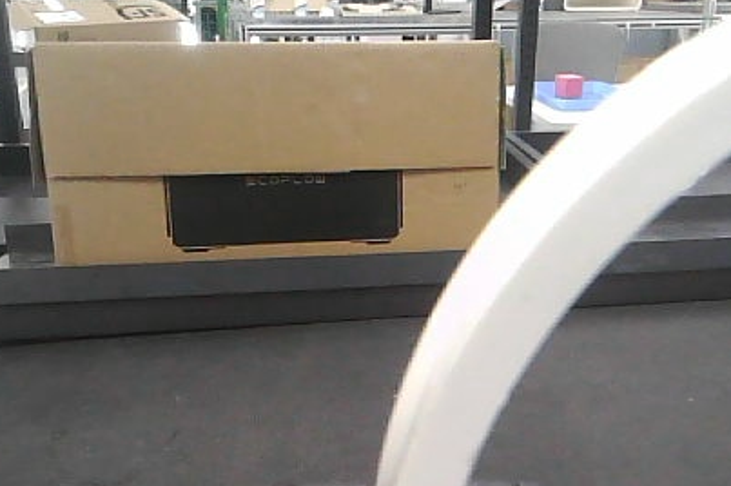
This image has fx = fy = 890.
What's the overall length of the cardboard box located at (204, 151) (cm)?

44.8 centimeters.

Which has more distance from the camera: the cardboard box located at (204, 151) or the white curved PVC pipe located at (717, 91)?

The cardboard box.

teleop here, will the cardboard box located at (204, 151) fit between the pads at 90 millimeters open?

No.

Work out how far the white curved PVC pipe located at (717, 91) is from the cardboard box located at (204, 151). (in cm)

83.4 centimeters.

